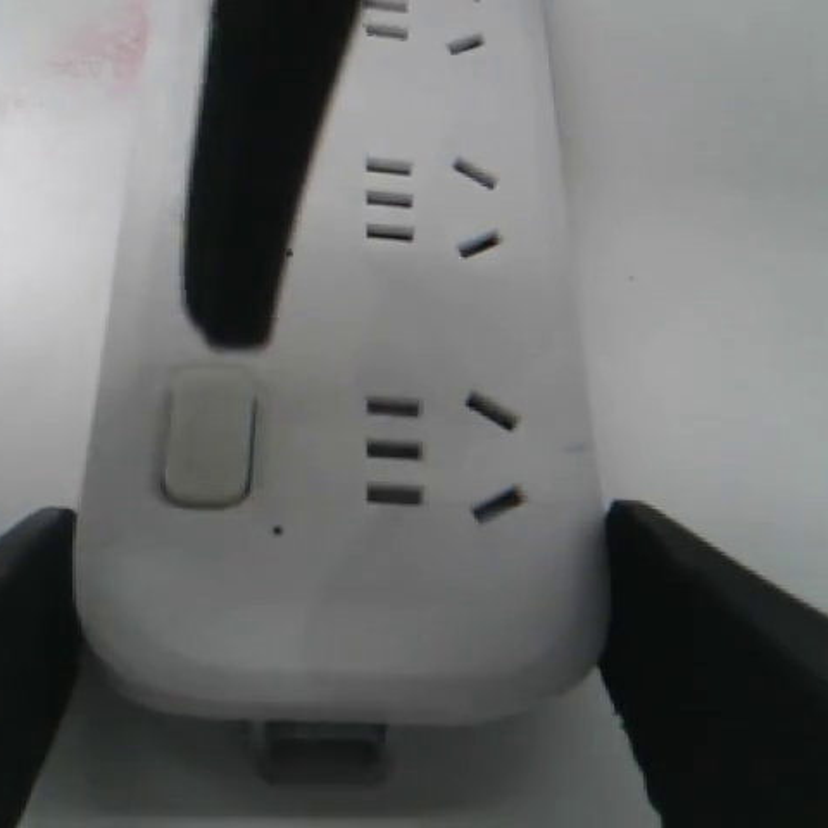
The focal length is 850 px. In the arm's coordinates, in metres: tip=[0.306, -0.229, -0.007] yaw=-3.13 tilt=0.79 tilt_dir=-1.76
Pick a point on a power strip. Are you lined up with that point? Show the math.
Power strip: at (352, 571)
Spot straight below the gripper: (343, 601)
Offset right in the image ≈ -0.003 m
Offset up in the image ≈ 0.001 m
Image right, in the arm's axes = (cos(yaw), sin(yaw)) = (cos(-3.13), sin(-3.13)) = (-1.000, -0.012)
Image up, in the arm's axes = (-sin(yaw), cos(yaw)) = (0.012, -1.000)
Move = offset right * image right + offset up * image up = -0.003 * (-1.000, -0.012) + 0.001 * (0.012, -1.000) = (0.003, -0.001) m
Target = tip + move = (0.306, -0.229) + (0.003, -0.001) = (0.309, -0.230) m
Distance to move = sqrt(0.003^2 + (-0.001)^2) = 0.003 m
Lined up (within 0.02 m)? 0.003 < 0.02, so yes
